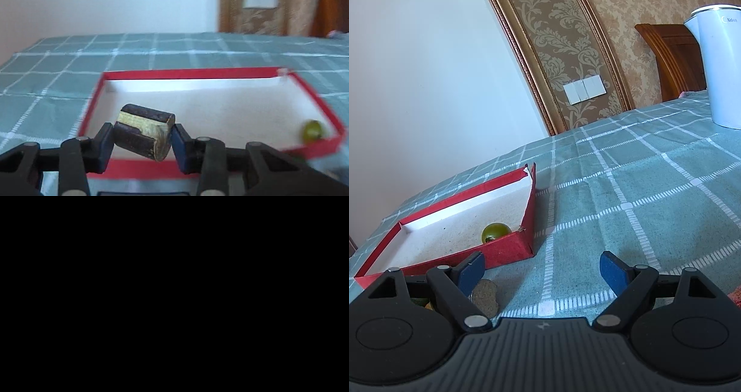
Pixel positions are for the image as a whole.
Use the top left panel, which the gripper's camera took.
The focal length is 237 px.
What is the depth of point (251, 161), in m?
0.080
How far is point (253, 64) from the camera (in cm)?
46.6
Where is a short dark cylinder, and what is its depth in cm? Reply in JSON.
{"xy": [144, 135], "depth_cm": 13.3}
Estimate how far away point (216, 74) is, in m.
0.368
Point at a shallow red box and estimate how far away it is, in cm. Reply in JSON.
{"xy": [318, 99], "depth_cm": 26.9}
